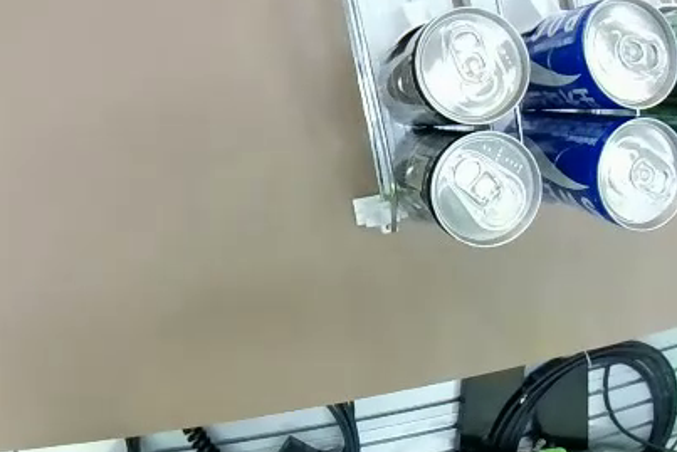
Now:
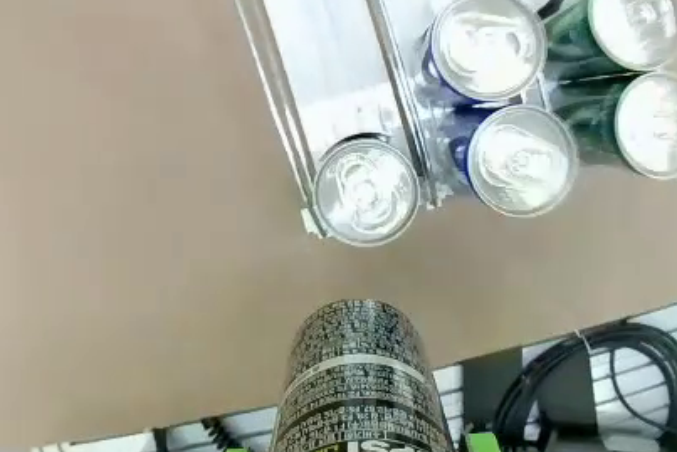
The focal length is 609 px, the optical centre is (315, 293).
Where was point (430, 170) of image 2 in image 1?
hidden
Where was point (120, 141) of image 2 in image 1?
[149, 106]
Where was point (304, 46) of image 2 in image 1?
[377, 25]
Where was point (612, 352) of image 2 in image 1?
[607, 367]
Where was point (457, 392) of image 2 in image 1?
[454, 403]
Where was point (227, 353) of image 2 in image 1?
[248, 355]
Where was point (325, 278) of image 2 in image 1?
[366, 277]
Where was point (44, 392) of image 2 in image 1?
[23, 389]
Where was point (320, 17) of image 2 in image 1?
out of view
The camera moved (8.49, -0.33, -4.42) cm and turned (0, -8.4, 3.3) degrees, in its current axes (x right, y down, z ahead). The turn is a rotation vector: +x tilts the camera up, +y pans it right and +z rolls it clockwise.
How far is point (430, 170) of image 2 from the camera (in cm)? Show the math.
In image 1: hidden, so can't triangulate
Depth ≈ 39.7 cm
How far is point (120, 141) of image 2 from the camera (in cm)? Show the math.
In image 1: (149, 106)
Lens distortion: too large to triangulate
Depth ≈ 41.8 cm
